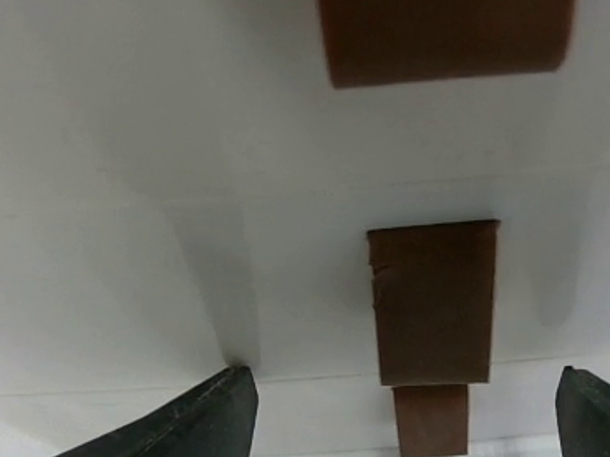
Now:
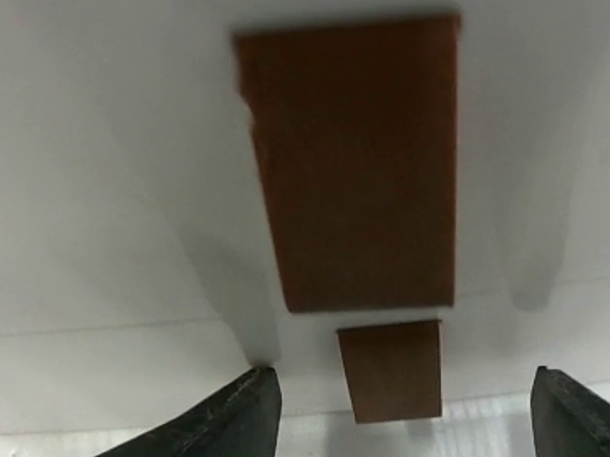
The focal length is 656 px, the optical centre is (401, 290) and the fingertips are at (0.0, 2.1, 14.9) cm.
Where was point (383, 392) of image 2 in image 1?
[425, 437]
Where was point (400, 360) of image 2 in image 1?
[438, 411]
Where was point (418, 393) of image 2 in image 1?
[451, 437]
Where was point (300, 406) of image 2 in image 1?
[353, 444]
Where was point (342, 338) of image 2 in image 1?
[396, 393]
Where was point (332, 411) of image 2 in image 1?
[377, 448]
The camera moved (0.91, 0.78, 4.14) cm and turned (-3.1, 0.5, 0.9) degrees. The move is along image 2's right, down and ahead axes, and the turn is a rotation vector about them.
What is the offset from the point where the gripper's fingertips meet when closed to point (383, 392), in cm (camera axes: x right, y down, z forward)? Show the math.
Same point in image 1: (425, 437)
Lens distortion: small
With the camera's turn undone = (425, 437) rotated by (3.1, -0.5, -0.9) degrees = (421, 400)
Shift in x = 421 − 383 = 38 px
Pixels from centre = 421 − 401 = 20 px
Depth = (focal length × move right − pixels from centre × move ahead) / shift = (656 × 0.91 − 20 × 4.14) / 38 = (596.96 − 82.8) / 38 = 514.16 / 38 = 13.5 cm
Right of the camera = (x − centre x) × depth / focal length = (383 − 401) × 13.5 / 656 = -0.4 cm
Down from the camera = (y − centre y) × depth / focal length = (392 − 290) × 13.5 / 656 = 2.1 cm
From the fingertips = (right, down, depth) − fingertips = (-0.4, 2.1, 13.5) − (0.0, 2.1, 14.9) = (-0.4, 0.0, -1.4) cm
Would closing now pinch that exact spot? maybe
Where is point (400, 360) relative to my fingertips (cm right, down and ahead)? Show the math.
Same point in image 1: (438, 411)
Lens distortion: small
With the camera's turn undone = (438, 411) rotated by (3.1, -0.5, -0.9) degrees = (434, 374)
Shift in x = 434 − 400 = 34 px
Pixels from centre = 434 − 401 = 33 px
Depth = (focal length × move right − pixels from centre × move ahead) / shift = (656 × 0.91 − 33 × 4.14) / 34 = (596.96 − 136.62) / 34 = 460.34 / 34 = 13.5 cm
Right of the camera = (x − centre x) × depth / focal length = (400 − 401) × 13.5 / 656 = 0.0 cm
Down from the camera = (y − centre y) × depth / focal length = (360 − 290) × 13.5 / 656 = 1.4 cm
From the fingertips = (right, down, depth) − fingertips = (0.0, 1.4, 13.5) − (0.0, 2.1, 14.9) = (0.0, -0.7, -1.4) cm
Would closing now pinch that exact spot? maybe
